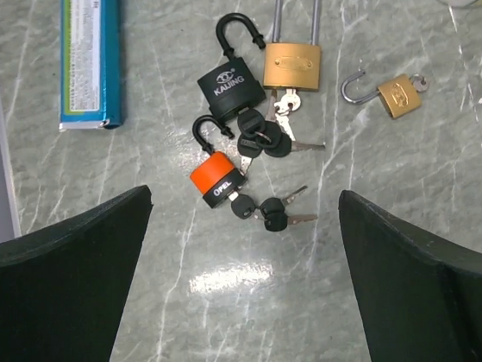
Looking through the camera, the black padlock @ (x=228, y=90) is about 33 cm away.
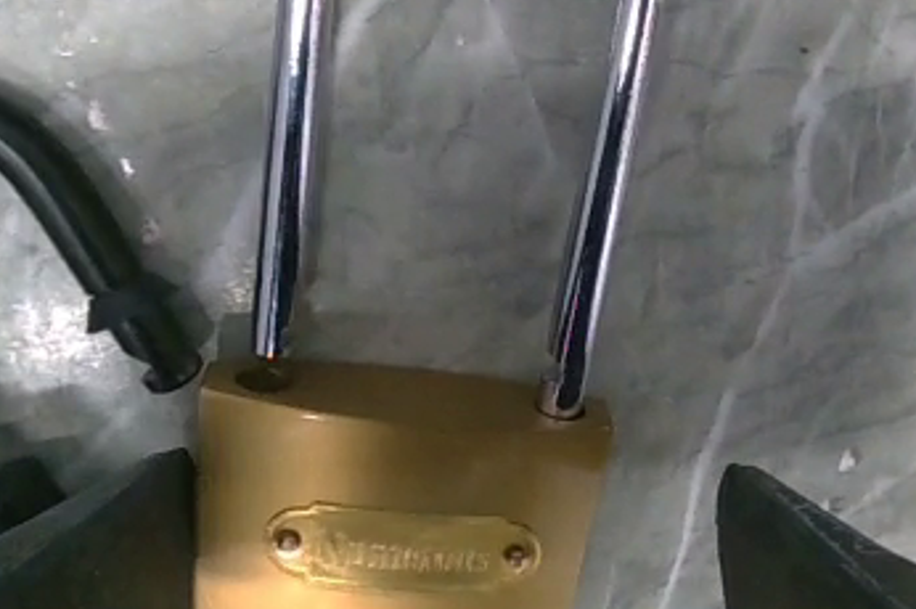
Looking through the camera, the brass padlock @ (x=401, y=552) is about 15 cm away.
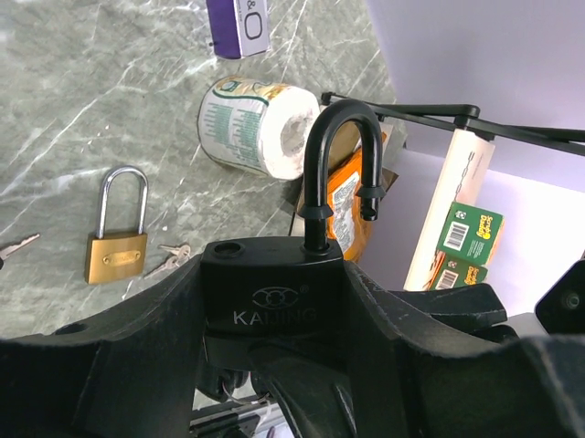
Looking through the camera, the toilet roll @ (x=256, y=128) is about 34 cm away.
